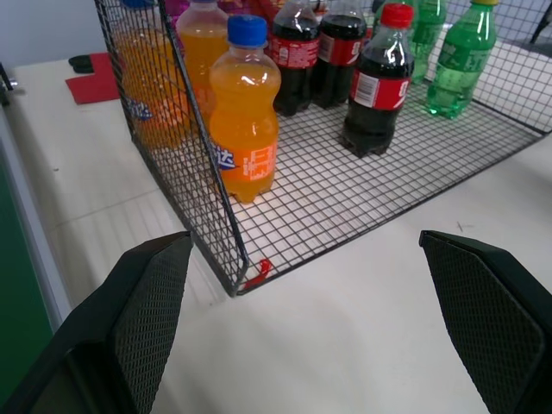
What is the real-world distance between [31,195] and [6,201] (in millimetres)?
14

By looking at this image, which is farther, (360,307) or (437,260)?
(360,307)

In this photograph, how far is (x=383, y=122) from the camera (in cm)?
35.8

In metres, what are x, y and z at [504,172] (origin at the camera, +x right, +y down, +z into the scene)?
(0.268, -0.046, 0.390)

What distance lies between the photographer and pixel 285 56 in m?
0.38

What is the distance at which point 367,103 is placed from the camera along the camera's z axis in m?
0.35

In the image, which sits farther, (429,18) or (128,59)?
(429,18)

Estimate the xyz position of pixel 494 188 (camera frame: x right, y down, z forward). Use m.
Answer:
(0.241, -0.025, 0.368)

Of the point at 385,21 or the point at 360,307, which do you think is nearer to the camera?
the point at 360,307

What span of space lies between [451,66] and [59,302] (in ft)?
1.57

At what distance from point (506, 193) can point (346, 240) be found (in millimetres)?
201

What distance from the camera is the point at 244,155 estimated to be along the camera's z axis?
0.29 metres

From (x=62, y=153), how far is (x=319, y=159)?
0.932ft

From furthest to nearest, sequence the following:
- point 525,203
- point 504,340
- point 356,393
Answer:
point 525,203 > point 356,393 > point 504,340

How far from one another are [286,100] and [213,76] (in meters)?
0.18

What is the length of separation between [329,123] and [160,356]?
407mm

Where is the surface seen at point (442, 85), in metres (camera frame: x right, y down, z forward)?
(0.222, -0.167, 0.446)

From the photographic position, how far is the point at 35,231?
198 mm

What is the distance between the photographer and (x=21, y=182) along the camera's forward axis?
23.0 centimetres

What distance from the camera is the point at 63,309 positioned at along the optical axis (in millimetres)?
164

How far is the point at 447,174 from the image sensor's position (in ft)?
1.25

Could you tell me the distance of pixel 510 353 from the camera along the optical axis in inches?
2.59

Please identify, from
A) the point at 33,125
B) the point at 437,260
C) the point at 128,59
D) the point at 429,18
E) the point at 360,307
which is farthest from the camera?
the point at 429,18
